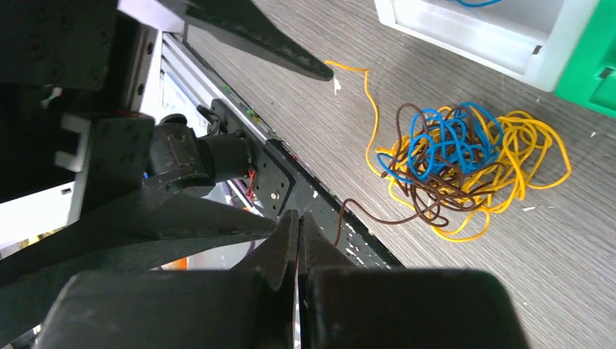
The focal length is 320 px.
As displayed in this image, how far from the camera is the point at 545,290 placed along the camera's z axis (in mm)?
215

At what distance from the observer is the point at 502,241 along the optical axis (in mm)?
229

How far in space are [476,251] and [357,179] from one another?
0.12 metres

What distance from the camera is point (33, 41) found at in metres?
0.08

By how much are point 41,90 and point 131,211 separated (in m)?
0.06

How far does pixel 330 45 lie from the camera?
304mm

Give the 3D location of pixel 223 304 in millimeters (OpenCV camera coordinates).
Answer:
(-8, 13, 31)

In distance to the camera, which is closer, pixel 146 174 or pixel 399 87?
pixel 399 87

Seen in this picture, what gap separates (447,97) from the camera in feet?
0.77

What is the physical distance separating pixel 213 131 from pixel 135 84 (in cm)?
33.1

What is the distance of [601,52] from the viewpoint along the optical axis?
129 millimetres

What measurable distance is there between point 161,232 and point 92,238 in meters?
0.02

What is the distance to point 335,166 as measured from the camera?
33.5 cm

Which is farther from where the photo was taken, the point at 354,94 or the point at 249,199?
the point at 249,199

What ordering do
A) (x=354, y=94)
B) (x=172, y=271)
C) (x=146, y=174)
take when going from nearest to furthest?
(x=172, y=271) → (x=354, y=94) → (x=146, y=174)

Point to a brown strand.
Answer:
(364,211)

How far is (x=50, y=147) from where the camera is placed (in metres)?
0.12

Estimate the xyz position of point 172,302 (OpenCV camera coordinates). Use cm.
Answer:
(-1.3, 1.3, 3.2)
